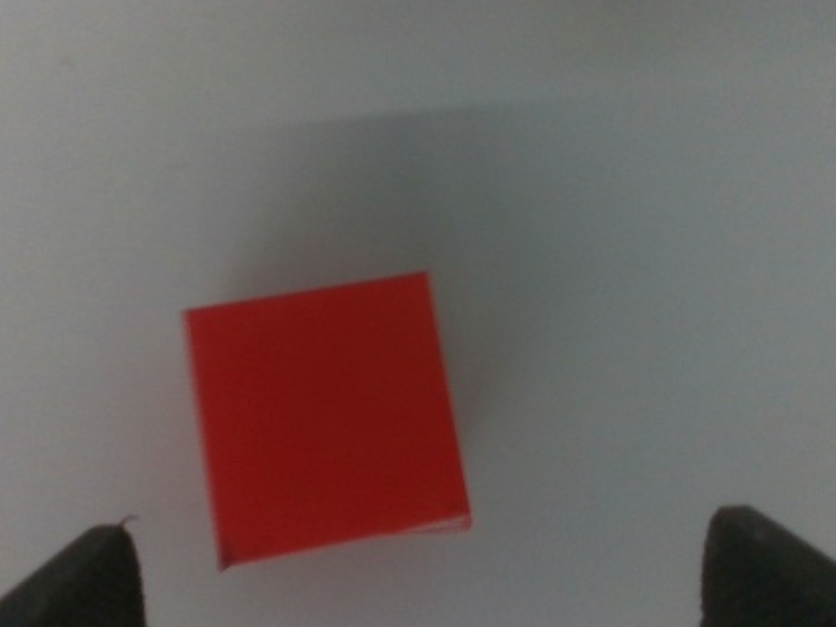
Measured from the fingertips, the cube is 0.065 m away.
